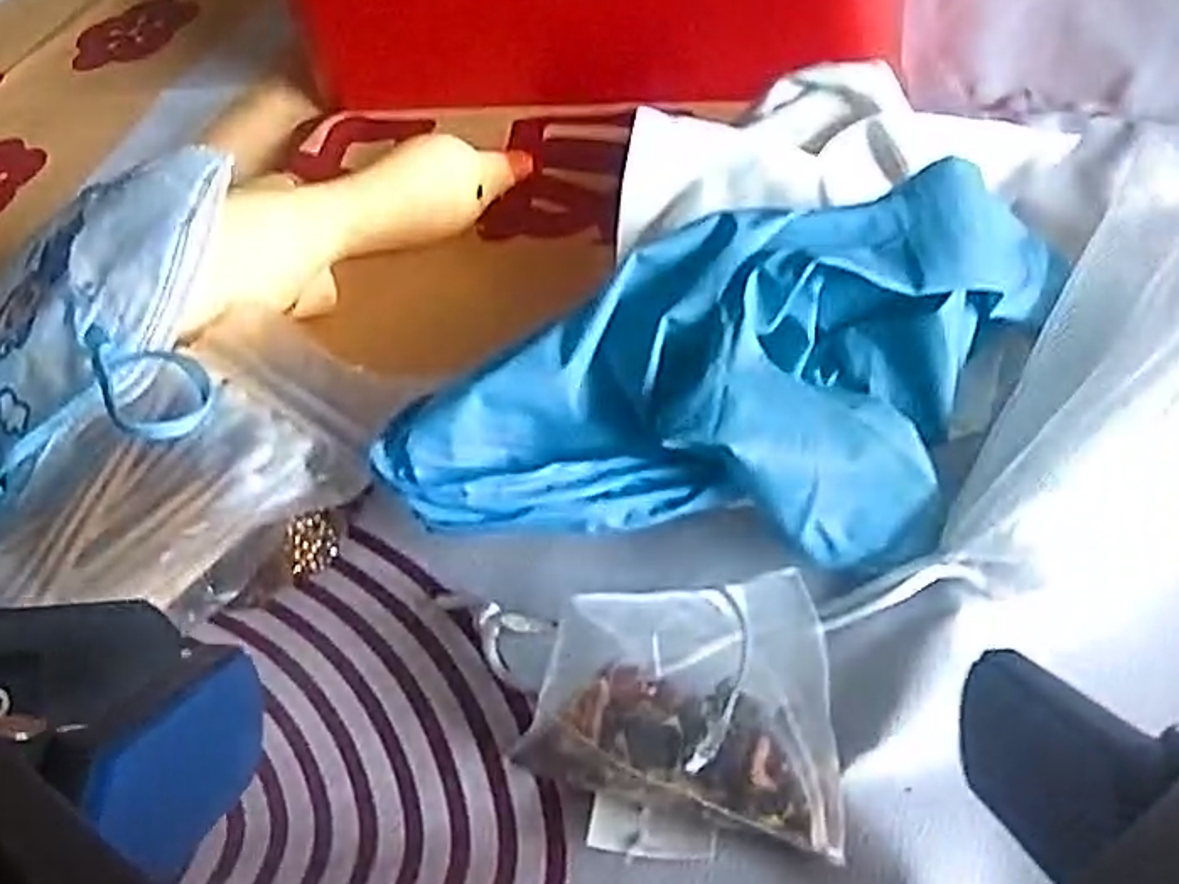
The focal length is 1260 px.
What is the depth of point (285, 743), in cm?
22.3
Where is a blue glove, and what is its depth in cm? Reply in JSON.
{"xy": [748, 365], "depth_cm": 21.0}
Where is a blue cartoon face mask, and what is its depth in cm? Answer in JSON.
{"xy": [85, 301], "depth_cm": 26.7}
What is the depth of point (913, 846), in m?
0.187
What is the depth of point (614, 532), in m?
0.232
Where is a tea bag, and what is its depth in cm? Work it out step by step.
Location: (694, 716)
Edges: (522, 743), (832, 713)
Span in pixels = sqrt((832 - 522)^2 + (743 - 713)^2) = 311 px
Real span: about 5.0 cm
Distance from the camera = focal length * real span / span in pixels = 1260 * 5.0 / 311 = 20.3 cm
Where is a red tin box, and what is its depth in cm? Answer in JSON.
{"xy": [594, 4], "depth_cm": 33.4}
